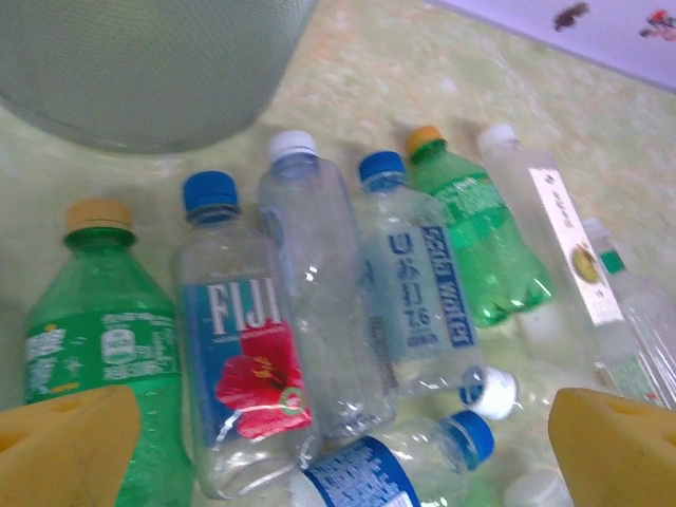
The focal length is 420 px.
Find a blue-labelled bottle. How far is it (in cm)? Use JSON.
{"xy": [255, 430], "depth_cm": 18.3}
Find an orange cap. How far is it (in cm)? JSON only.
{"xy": [88, 213], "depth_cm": 19.9}
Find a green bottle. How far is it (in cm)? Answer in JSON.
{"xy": [99, 326], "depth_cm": 16.8}
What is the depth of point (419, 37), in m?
0.423
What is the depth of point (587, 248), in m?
0.307
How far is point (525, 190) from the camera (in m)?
0.313
